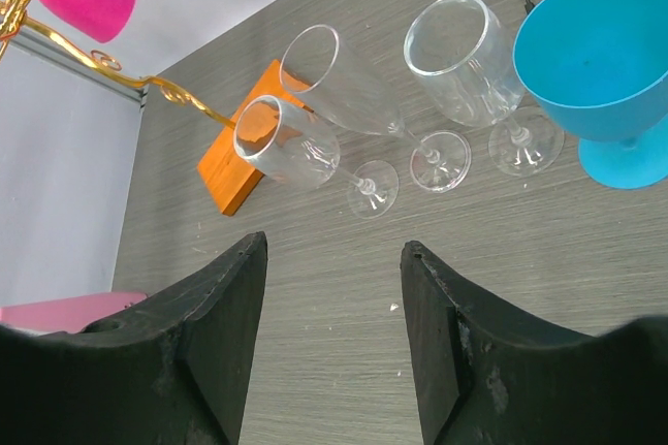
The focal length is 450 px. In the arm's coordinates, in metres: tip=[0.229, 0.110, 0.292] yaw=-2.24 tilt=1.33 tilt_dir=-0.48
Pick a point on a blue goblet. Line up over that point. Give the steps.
Blue goblet: at (603, 37)
Spot straight below the gripper: (553, 325)
Offset right in the picture: about 0.087 m
Offset up in the picture: about 0.166 m
Picture right, in the arm's axes = (cos(yaw), sin(yaw)) = (cos(-2.24), sin(-2.24)) = (-0.620, -0.784)
Picture up, in the arm's axes = (-sin(yaw), cos(yaw)) = (0.784, -0.620)
Move = offset right * picture right + offset up * picture up = 0.087 * (-0.620, -0.784) + 0.166 * (0.784, -0.620) = (0.076, -0.171) m
Goal = tip + move = (0.229, 0.110) + (0.076, -0.171) = (0.305, -0.061) m
Distance to move = sqrt(0.076^2 + (-0.171)^2) = 0.187 m
Lined up before moving (within 0.02 m)? 0.187 >= 0.02, so no
